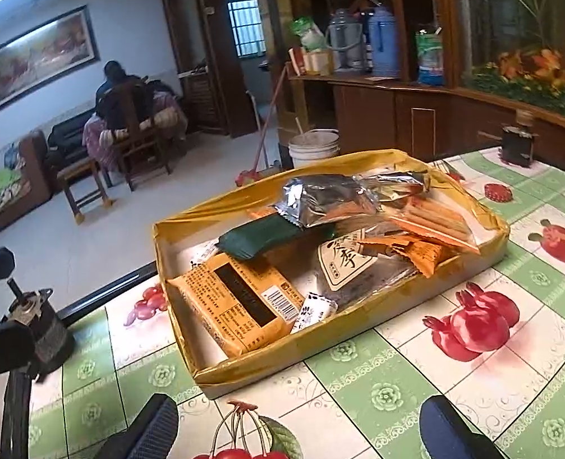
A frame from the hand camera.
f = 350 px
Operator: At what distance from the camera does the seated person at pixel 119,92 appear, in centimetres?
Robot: 260.3 centimetres.
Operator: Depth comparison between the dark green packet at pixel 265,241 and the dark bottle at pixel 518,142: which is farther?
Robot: The dark bottle.
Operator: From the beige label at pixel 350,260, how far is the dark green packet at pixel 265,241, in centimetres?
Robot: 6.5 centimetres.
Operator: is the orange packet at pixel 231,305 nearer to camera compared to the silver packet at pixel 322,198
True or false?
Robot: True.
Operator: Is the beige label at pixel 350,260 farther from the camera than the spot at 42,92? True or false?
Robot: False.
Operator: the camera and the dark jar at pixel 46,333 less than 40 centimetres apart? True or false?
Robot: True.
